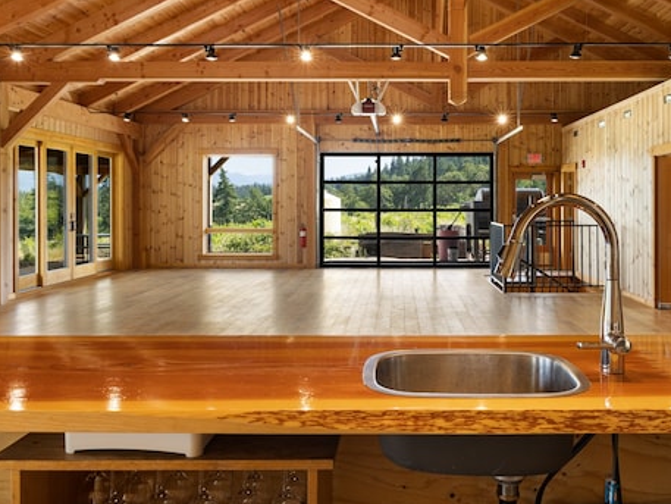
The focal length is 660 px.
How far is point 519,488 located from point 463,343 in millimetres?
467

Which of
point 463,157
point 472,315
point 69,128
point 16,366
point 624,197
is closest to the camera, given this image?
point 16,366

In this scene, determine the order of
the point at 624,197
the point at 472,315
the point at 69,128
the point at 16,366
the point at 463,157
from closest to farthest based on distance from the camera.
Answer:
1. the point at 16,366
2. the point at 472,315
3. the point at 624,197
4. the point at 69,128
5. the point at 463,157

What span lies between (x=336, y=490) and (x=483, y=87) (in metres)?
12.3

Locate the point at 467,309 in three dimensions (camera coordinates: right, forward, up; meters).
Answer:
(1.58, 7.86, -0.68)

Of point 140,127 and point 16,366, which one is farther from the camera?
point 140,127

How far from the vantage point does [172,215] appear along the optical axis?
13533 millimetres

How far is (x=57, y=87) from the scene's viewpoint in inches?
361

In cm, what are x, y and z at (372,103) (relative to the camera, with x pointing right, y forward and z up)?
(57, 1022, 231)

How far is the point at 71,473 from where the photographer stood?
1931 millimetres

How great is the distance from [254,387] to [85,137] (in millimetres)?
11158

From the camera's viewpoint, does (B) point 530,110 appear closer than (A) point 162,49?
No

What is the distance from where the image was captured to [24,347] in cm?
208

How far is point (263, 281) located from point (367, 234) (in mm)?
3224

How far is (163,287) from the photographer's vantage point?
34.0 feet

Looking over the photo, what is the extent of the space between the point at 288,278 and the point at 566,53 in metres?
6.93

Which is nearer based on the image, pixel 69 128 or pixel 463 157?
pixel 69 128

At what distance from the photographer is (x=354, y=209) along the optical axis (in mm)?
13601

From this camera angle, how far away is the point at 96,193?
12.2 m

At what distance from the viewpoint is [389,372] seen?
193cm

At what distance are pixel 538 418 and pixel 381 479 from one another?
0.73 metres

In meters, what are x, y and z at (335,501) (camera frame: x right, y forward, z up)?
(0.00, 1.97, -0.73)

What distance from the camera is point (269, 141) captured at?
13428mm
